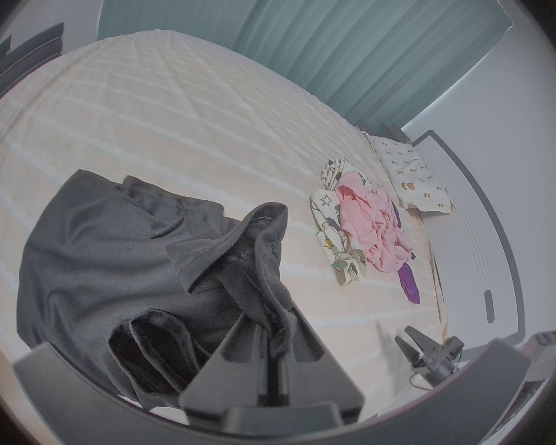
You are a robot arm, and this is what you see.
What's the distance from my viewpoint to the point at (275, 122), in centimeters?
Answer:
I'd say 41.1 cm.
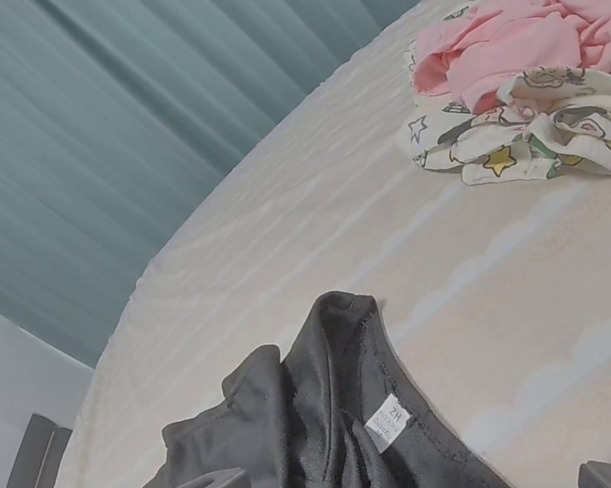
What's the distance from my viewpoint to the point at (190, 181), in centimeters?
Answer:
I'd say 167.9 cm.
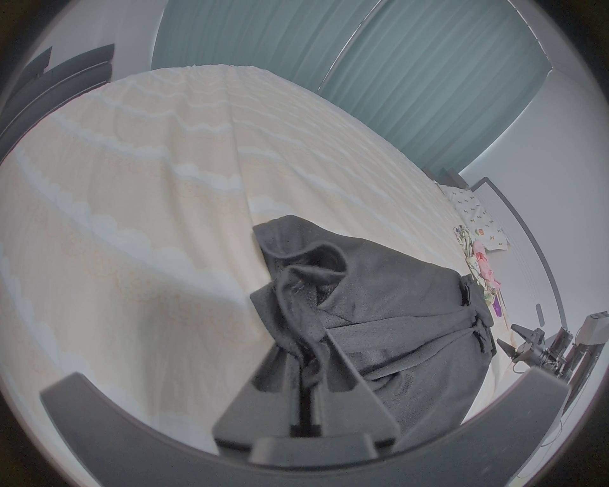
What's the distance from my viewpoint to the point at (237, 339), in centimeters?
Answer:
I'd say 6.8 cm.
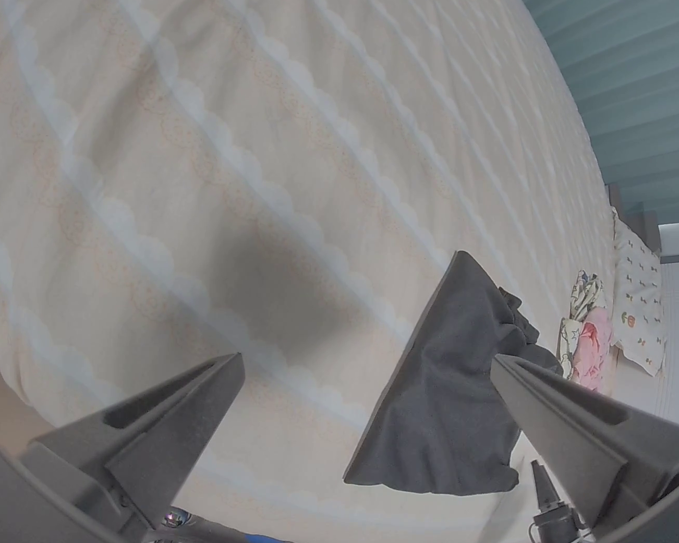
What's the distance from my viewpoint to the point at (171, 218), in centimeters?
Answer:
I'd say 13.4 cm.
